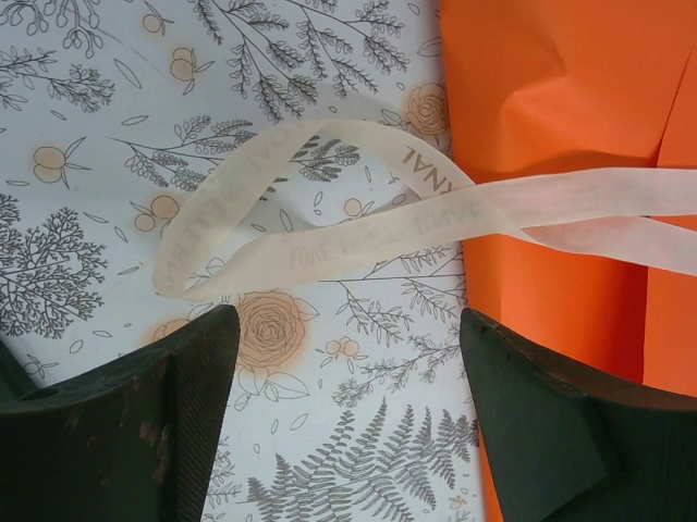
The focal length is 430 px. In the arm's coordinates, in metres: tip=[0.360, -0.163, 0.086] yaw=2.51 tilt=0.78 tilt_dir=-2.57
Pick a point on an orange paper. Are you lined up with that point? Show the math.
Orange paper: pixel (564, 86)
Spot straight below the gripper: (302, 278)
Gap right in the image: about 0.109 m
Gap up in the image: about 0.090 m
Image right, in the arm's axes = (cos(yaw), sin(yaw)) = (cos(2.51), sin(2.51)) = (-0.807, 0.590)
Image up, in the arm's axes = (-sin(yaw), cos(yaw)) = (-0.590, -0.807)
Move = gap right * image right + gap up * image up = 0.109 * (-0.807, 0.590) + 0.090 * (-0.590, -0.807) = (-0.141, -0.008) m
New position = tip + move = (0.360, -0.163) + (-0.141, -0.008) = (0.219, -0.171) m
Distance to move = sqrt((-0.141)^2 + (-0.008)^2) = 0.141 m
Lined up (within 0.02 m)? 0.141 >= 0.02, so no
